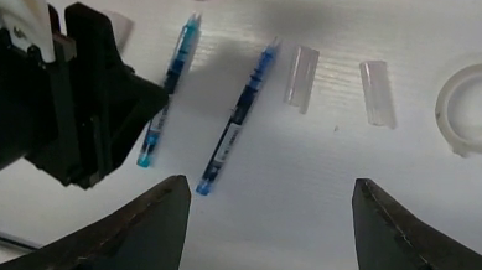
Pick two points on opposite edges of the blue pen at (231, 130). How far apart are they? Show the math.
Real size ≈ 12.1 cm
Endpoints: (201, 195), (275, 40)
Apparent size = √((275 - 201)² + (195 - 40)²) = 172 px
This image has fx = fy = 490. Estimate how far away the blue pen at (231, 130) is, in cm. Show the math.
Distance = focal length × real size / apparent size = 490 × 12.1 / 172 = 34.5 cm
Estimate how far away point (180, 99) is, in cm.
36.0
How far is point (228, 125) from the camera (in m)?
0.340
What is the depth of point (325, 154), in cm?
32.4
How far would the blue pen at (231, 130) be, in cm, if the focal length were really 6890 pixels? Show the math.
Distance = focal length × real size / apparent size = 6890 × 12.1 / 172 = 484.7 cm
